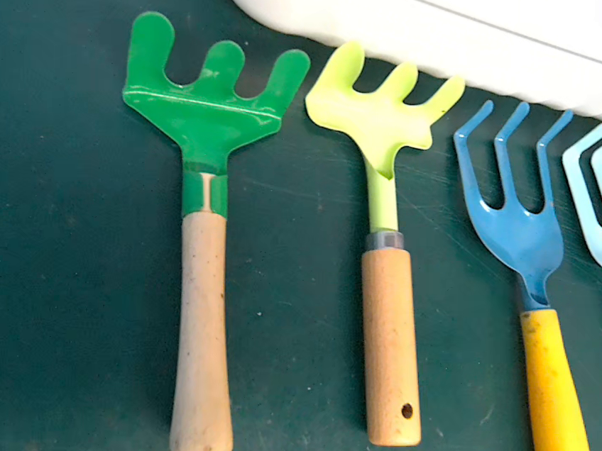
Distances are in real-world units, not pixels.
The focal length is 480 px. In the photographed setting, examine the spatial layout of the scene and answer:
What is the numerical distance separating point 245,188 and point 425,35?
0.104 metres

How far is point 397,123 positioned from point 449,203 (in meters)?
0.049

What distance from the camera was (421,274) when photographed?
0.780 feet

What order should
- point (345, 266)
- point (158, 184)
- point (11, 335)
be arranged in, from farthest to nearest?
point (345, 266)
point (158, 184)
point (11, 335)

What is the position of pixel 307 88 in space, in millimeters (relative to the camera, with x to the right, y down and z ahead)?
(4, -64, 235)

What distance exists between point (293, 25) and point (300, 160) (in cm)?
5.8

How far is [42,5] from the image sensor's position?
19.8cm

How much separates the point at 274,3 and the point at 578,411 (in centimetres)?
22.9

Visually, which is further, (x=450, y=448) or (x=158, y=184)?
(x=450, y=448)

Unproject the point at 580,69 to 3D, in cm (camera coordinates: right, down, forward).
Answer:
(13.8, -7.2, 23.4)

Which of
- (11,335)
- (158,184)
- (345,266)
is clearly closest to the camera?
(11,335)

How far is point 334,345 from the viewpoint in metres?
0.215

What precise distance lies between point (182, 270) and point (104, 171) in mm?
51

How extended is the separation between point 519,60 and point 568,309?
13.3cm

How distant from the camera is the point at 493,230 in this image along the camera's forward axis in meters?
0.252

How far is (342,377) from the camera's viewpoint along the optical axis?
0.213 metres

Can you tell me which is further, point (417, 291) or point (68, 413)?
point (417, 291)

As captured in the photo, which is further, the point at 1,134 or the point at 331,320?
the point at 331,320

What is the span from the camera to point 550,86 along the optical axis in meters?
0.250

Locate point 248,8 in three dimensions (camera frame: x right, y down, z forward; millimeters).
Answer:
(-24, -93, 217)

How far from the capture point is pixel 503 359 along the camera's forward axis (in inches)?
9.69

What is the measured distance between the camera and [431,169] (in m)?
0.254

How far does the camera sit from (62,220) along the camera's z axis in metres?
0.184
